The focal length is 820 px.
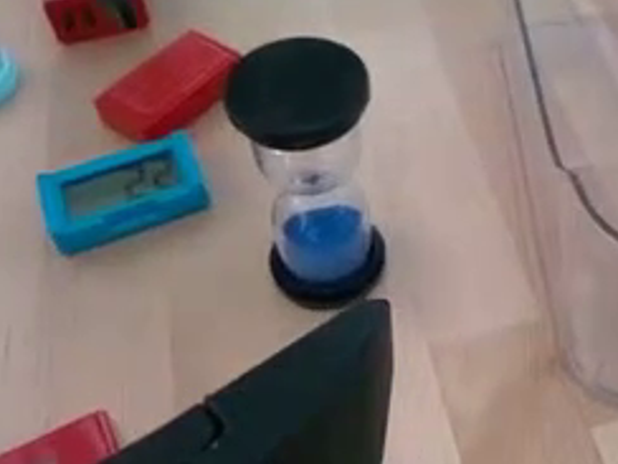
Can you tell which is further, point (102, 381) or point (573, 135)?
point (573, 135)

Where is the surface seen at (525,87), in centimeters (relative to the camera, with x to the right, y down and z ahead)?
(10.7, -7.2, 39.6)

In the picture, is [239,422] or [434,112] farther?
[434,112]

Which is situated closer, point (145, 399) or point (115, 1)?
point (115, 1)

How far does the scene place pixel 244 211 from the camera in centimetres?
36.9

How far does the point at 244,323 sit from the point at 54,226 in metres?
0.086

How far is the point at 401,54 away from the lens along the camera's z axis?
420mm

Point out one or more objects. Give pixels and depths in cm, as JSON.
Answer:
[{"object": "teal clock", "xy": [125, 188], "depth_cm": 36.9}]

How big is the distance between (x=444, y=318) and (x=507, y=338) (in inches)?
1.03

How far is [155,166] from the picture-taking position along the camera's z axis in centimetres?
37.4

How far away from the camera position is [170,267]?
0.355 m

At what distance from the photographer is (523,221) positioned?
34.6 centimetres

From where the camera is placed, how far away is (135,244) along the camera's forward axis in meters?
0.364

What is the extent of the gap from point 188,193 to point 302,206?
81 mm

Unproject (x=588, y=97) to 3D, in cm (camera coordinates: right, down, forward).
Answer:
(13.8, -6.7, 38.8)

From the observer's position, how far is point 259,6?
0.456 m

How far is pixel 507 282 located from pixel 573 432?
0.068 metres

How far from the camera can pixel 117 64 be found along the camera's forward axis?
0.437 metres
